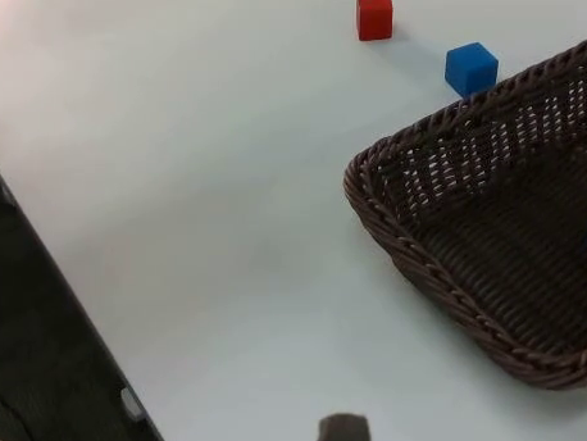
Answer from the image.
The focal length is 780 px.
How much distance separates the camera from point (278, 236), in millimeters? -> 527 millimeters
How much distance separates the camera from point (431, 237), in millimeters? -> 504 millimeters
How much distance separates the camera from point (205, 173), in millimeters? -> 574 millimeters
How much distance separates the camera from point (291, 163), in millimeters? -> 578 millimeters
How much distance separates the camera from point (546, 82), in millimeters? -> 523 millimeters
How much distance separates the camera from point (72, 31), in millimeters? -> 714 millimeters
